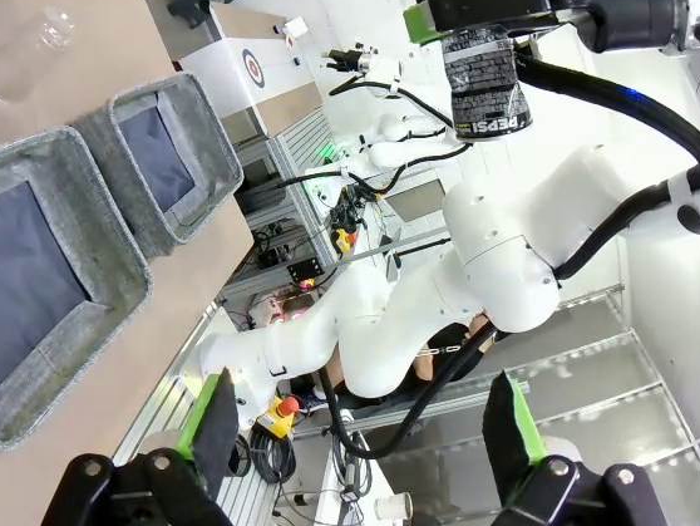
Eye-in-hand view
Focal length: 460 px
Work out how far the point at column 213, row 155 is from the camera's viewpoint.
~783 mm

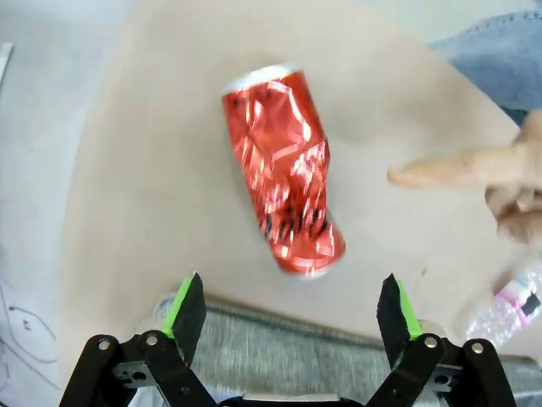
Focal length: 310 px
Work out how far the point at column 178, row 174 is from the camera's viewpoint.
~224 mm

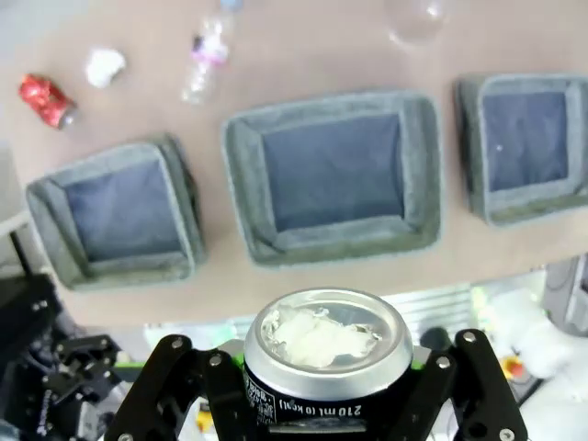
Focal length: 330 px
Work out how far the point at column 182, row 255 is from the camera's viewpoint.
~550 mm

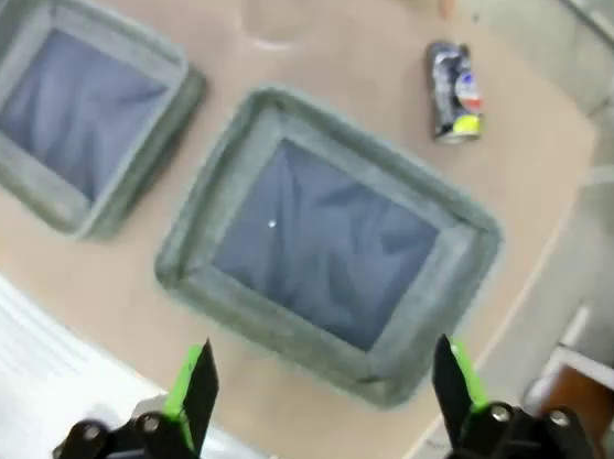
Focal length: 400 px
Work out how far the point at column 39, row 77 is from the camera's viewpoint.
~407 mm

